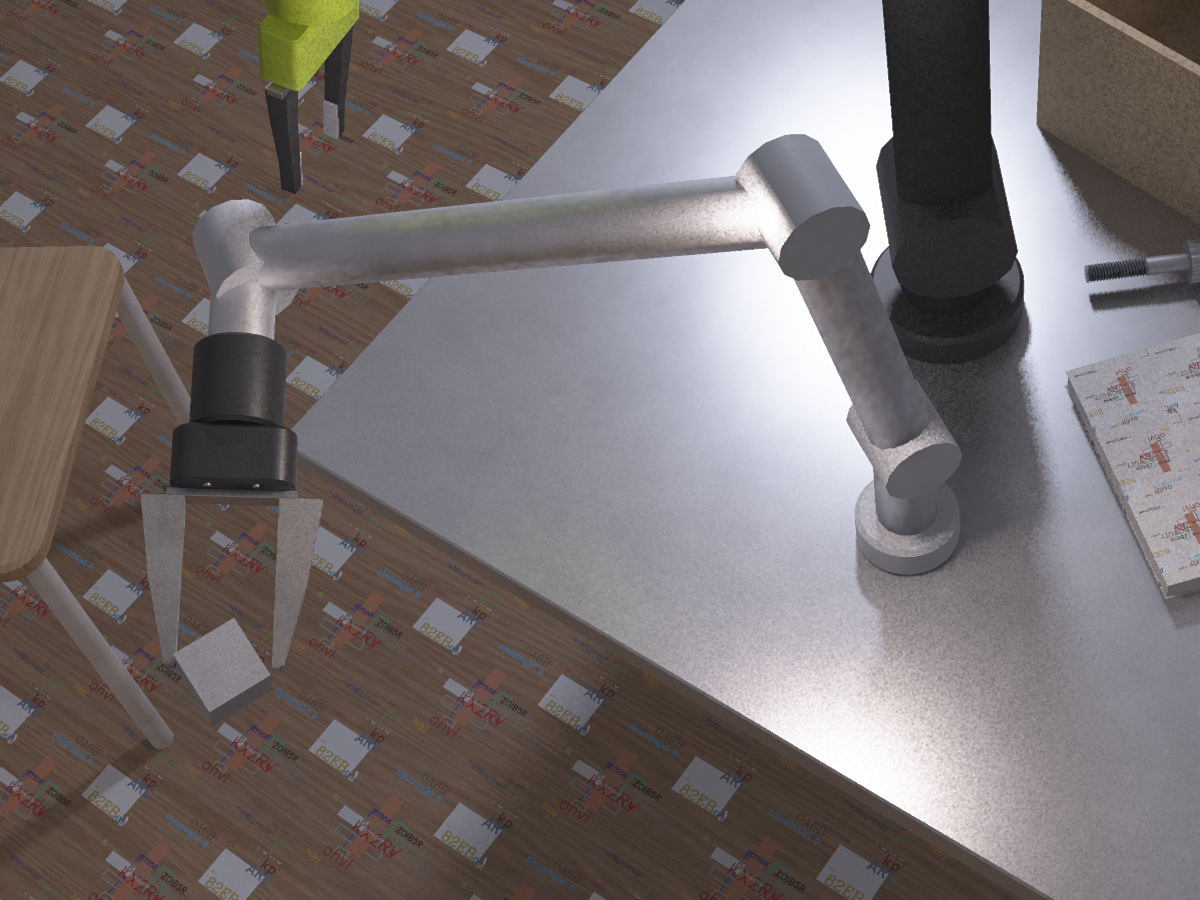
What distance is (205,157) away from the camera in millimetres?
3053

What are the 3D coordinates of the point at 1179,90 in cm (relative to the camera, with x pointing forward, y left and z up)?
(166.5, -47.4, 29.4)

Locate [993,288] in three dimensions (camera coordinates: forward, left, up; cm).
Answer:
(171.4, -33.1, 13.6)

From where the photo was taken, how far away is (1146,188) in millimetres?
1788

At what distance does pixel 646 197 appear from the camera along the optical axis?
1.308 m

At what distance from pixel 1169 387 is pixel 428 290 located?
0.655 m

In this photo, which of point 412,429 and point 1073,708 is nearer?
point 1073,708

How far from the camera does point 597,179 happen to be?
6.214ft

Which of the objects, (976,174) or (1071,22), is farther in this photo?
(1071,22)

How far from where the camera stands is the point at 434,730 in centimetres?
245.8

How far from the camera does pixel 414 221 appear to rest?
55.43 inches

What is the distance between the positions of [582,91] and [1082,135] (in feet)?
4.307

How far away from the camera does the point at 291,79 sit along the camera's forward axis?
4.711ft

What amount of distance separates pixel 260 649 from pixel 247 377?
3.805ft

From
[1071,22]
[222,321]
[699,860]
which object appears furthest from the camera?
[699,860]

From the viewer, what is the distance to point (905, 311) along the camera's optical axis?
1.714 metres

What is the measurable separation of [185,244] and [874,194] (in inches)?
55.60
